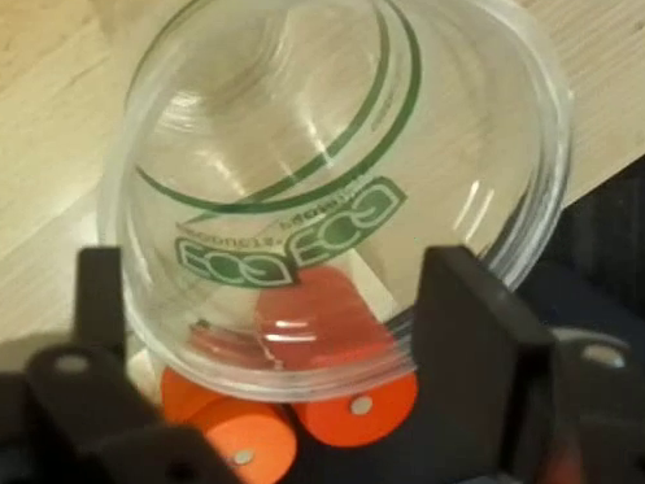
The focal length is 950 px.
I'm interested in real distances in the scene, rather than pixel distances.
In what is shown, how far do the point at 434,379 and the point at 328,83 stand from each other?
14.8cm

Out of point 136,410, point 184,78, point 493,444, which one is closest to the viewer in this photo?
point 136,410

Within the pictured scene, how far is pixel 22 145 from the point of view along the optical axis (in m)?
0.284

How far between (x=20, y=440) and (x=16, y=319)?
21.5 cm

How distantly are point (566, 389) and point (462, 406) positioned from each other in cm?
3.7

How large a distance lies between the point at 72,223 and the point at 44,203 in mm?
12

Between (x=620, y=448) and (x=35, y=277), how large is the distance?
0.238 meters

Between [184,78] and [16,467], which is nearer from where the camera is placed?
[16,467]

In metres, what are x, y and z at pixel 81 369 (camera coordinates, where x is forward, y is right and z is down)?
(0.118, -0.031, 0.016)

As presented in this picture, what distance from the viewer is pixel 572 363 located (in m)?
0.133

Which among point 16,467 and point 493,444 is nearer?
point 16,467

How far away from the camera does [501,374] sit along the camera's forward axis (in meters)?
0.147

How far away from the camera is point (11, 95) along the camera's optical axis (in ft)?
0.901

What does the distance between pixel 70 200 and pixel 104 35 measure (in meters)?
0.055

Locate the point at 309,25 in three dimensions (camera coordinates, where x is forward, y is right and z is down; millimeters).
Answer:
(291, -5, -65)

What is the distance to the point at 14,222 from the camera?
0.295 m

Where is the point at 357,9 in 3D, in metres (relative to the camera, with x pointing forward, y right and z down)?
(0.296, 0.009, -0.069)

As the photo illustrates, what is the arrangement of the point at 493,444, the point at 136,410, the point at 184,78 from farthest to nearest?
the point at 184,78
the point at 493,444
the point at 136,410

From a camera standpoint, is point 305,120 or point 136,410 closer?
point 136,410

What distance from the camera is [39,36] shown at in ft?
0.883

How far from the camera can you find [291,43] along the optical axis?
0.957 feet

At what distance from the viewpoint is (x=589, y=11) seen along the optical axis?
0.335 metres

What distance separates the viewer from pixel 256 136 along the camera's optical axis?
0.300 metres
